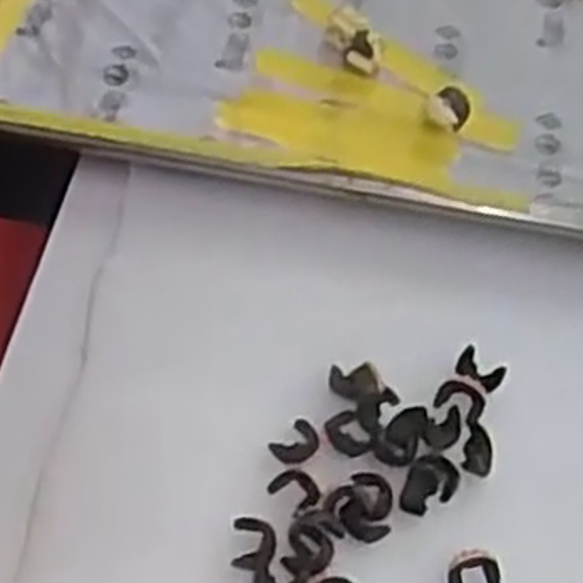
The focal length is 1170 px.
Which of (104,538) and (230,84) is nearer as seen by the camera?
(104,538)

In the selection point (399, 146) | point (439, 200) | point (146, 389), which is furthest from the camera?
point (399, 146)

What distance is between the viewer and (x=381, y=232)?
40.5 centimetres

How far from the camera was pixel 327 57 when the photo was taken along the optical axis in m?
0.470

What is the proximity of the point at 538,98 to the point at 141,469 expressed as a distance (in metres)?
0.224

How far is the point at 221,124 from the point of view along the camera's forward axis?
1.462ft

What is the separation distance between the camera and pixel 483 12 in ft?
1.615

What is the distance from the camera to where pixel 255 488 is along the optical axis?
35.1 centimetres

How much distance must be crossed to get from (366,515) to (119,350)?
0.097 metres

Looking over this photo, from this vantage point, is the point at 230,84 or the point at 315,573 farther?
the point at 230,84

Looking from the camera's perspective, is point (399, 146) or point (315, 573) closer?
point (315, 573)

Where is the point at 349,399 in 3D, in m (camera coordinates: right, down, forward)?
(0.018, 0.035, 0.373)

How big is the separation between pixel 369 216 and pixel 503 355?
0.067m

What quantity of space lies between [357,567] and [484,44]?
0.236 meters

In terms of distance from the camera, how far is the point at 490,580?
0.342 m

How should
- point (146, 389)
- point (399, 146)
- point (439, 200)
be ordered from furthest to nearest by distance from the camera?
point (399, 146) > point (439, 200) > point (146, 389)

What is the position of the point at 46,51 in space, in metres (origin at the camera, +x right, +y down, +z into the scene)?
(-0.098, -0.096, 0.464)

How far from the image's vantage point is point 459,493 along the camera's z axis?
359mm

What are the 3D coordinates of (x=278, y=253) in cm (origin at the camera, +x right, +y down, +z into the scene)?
(-0.4, -1.3, 40.0)

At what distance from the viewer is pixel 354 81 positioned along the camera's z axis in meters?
0.466

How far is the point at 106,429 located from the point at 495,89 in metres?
0.214

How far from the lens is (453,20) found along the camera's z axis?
49.0cm

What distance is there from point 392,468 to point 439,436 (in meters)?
0.019
